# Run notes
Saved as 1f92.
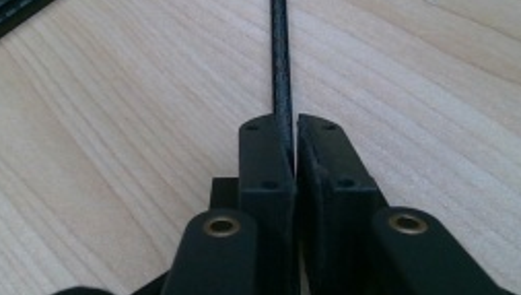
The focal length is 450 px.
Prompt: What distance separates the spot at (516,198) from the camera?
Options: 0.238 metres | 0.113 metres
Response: 0.113 metres

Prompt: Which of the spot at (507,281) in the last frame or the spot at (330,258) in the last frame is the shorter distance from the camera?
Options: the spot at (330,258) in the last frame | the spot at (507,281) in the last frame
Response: the spot at (330,258) in the last frame

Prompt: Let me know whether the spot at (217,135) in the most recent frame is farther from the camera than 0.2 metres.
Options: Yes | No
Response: No

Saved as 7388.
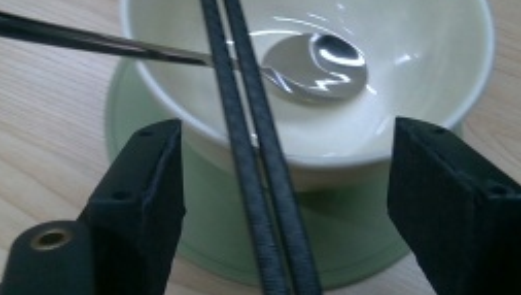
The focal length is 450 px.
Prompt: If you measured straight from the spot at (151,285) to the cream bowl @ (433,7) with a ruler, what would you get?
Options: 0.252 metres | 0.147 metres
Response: 0.147 metres

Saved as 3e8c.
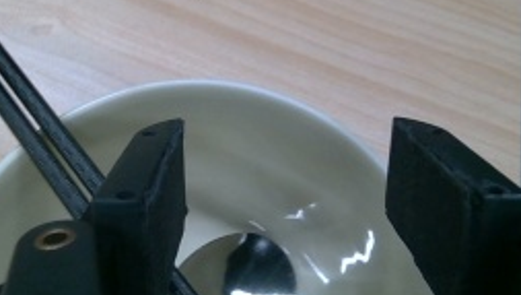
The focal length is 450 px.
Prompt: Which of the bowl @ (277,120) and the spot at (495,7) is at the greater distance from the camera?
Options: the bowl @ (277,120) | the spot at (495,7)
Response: the spot at (495,7)

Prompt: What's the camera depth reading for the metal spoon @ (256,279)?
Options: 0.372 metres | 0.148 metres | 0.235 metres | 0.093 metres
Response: 0.148 metres

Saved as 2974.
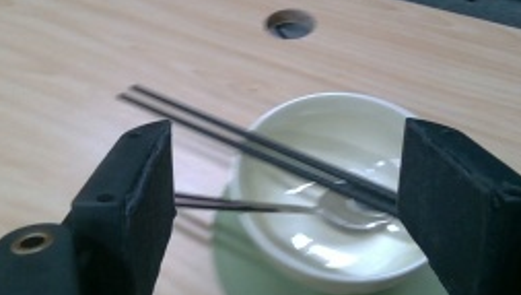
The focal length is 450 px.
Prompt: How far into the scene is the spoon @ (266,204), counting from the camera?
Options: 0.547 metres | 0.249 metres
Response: 0.249 metres

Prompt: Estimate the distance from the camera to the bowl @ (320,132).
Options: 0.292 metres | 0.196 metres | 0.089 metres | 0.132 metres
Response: 0.292 metres

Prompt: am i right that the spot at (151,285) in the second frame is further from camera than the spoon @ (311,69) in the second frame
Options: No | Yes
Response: No

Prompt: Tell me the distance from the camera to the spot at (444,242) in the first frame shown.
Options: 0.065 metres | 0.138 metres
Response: 0.065 metres

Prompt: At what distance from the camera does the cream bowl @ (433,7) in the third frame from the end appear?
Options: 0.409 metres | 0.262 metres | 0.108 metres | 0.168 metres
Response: 0.168 metres

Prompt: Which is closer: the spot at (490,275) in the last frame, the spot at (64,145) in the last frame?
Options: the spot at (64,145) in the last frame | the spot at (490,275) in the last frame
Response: the spot at (490,275) in the last frame

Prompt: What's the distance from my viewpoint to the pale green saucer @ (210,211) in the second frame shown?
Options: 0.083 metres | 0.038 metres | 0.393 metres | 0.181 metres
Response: 0.181 metres

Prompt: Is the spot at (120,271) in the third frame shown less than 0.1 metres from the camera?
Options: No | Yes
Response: Yes

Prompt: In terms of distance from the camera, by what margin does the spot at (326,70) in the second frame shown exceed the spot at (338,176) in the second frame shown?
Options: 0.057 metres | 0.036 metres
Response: 0.057 metres

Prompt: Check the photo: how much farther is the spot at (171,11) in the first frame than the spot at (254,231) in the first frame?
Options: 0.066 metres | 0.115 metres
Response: 0.066 metres

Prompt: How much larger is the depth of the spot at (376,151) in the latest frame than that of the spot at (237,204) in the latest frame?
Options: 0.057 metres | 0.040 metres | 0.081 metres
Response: 0.057 metres

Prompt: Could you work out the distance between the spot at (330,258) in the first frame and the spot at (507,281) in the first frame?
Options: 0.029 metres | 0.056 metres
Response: 0.056 metres

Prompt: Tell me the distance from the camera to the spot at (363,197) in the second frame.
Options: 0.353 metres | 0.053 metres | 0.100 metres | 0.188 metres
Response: 0.188 metres

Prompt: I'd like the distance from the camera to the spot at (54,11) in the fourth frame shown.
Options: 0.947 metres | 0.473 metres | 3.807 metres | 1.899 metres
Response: 0.473 metres

